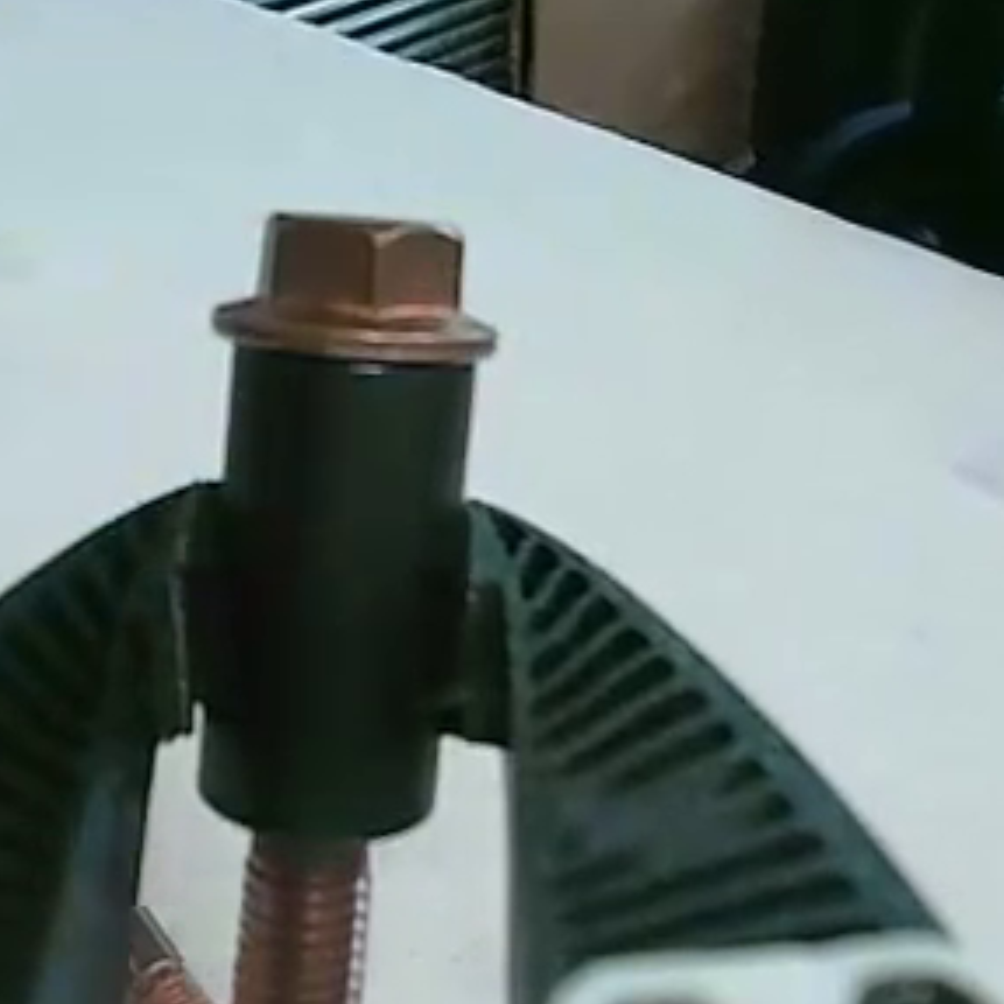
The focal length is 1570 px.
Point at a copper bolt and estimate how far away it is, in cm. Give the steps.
Location: (358, 288)
Endpoints: (352, 359), (364, 216)
Size in pixels = sqrt((364 - 352)**2 + (359 - 216)**2) = 144 px
True size ~ 1.2 cm
Depth = focal length * true size / size in pixels = 1570 * 1.2 / 144 = 13.1 cm
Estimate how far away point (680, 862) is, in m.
0.09
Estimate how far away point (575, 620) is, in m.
0.12
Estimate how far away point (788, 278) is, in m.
0.48
